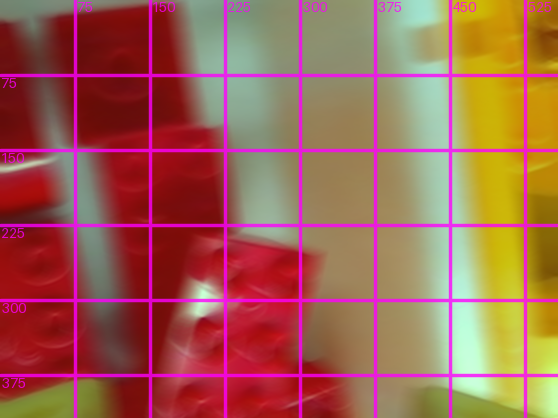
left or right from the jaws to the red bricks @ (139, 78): Left.
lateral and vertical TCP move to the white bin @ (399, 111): Right: 2.6 cm; up: 2.9 cm.
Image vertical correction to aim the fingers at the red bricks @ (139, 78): Up.
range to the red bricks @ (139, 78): 15.6 cm.
